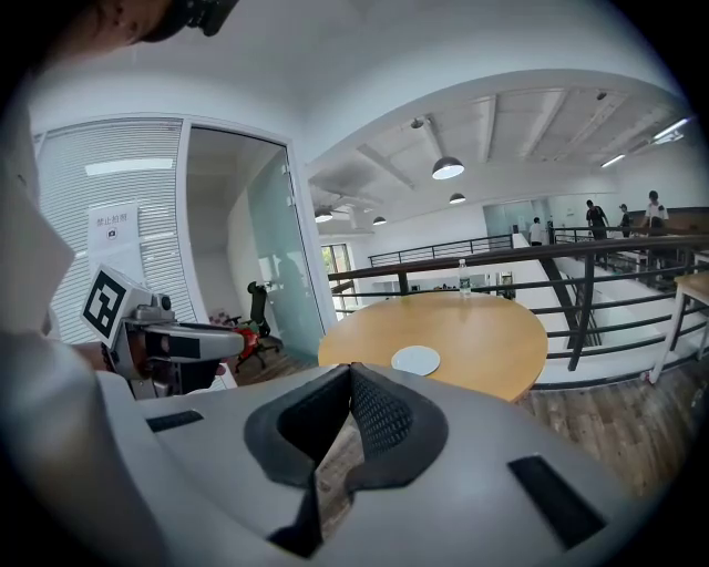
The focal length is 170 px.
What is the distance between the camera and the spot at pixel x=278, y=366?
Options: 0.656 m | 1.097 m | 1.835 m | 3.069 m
1.835 m
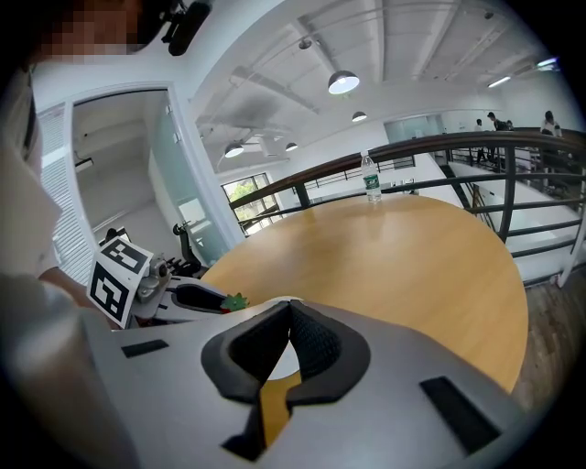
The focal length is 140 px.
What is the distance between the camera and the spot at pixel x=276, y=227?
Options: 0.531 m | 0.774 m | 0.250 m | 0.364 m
0.774 m
